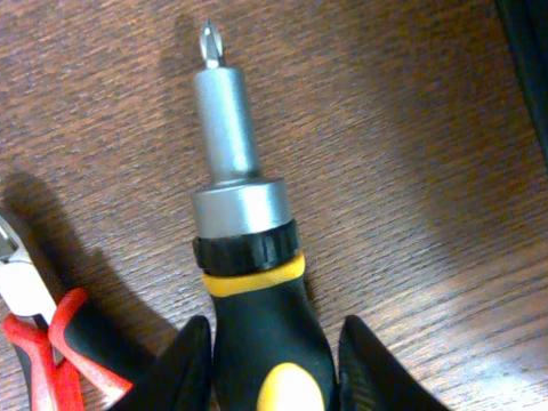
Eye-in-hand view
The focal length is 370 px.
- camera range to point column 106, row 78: 9.5 centimeters.
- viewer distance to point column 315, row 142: 9.7 centimeters.
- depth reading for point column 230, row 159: 8.2 centimeters.
